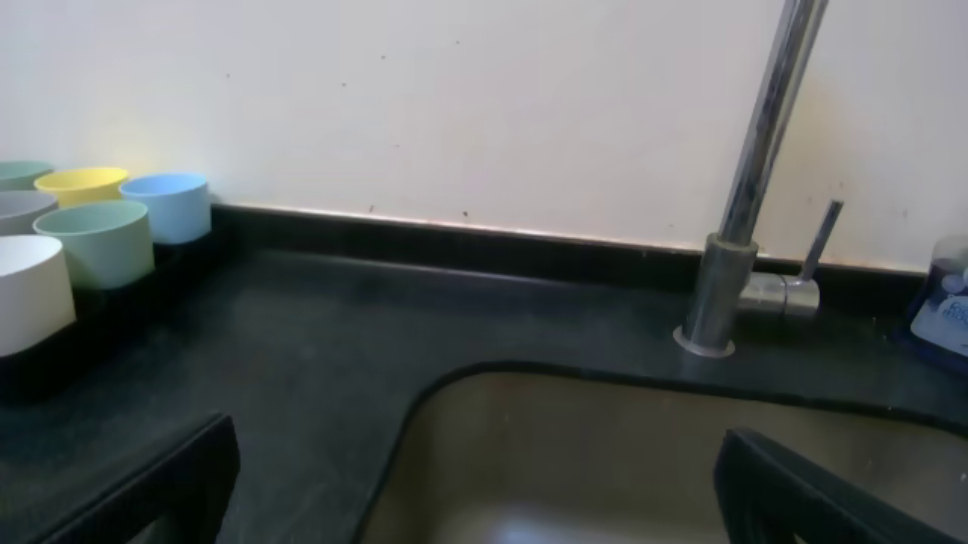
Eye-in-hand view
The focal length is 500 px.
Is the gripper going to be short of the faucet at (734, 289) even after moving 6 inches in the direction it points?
yes
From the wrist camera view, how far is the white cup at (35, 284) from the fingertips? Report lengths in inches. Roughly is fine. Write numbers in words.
fourteen inches
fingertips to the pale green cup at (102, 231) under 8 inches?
no
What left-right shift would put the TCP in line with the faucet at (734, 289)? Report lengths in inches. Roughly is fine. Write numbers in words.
right by seven inches
